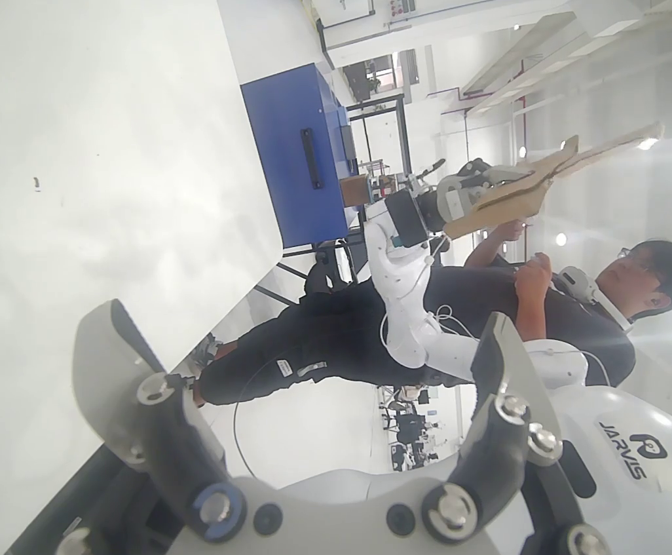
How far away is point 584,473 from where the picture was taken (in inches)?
11.88

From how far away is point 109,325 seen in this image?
8.6cm

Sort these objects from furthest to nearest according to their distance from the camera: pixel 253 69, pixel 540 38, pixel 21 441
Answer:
pixel 540 38
pixel 253 69
pixel 21 441

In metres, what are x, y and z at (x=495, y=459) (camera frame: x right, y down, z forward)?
(0.036, 0.041, 0.065)

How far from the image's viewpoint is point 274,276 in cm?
245.7

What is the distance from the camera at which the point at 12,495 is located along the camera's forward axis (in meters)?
0.174

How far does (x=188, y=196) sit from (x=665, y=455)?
0.632 metres

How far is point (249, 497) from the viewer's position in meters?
0.058

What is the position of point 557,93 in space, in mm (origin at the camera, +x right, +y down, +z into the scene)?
(4111, -3424, 5775)

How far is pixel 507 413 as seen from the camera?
0.078m

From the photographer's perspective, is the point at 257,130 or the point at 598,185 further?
the point at 598,185

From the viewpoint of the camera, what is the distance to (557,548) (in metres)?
0.057

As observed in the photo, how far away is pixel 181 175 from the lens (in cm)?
42.6

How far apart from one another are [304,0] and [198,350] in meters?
5.708

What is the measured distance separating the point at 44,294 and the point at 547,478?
12.56 inches

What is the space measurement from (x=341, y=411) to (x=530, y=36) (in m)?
7.166

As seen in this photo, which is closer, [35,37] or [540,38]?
[35,37]

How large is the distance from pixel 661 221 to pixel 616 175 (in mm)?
1022

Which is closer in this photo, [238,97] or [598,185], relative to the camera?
[238,97]

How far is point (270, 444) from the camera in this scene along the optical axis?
6.613ft

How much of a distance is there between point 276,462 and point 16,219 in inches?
88.69

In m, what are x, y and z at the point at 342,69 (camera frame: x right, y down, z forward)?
(0.126, -4.220, 6.588)

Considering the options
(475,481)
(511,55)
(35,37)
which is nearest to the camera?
(475,481)
